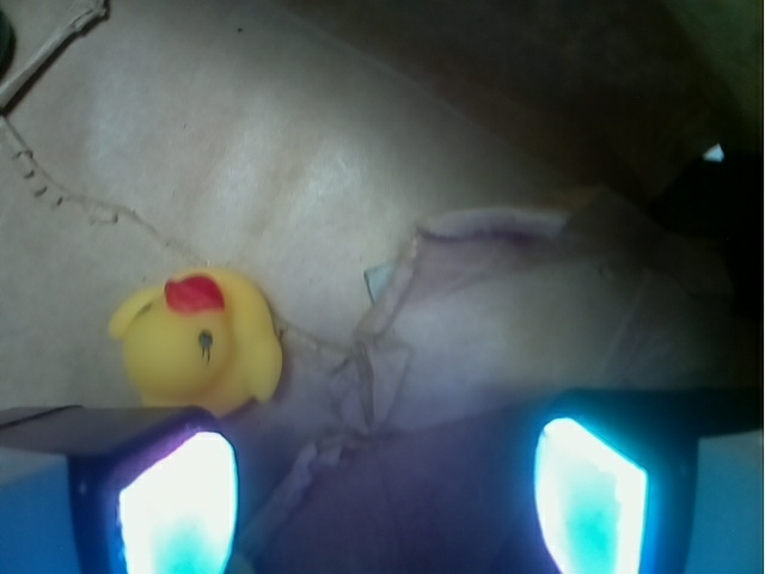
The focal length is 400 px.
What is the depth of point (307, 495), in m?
0.087
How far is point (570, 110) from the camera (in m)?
0.092
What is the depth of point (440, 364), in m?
0.092
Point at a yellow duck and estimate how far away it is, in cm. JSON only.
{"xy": [200, 343], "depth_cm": 6.9}
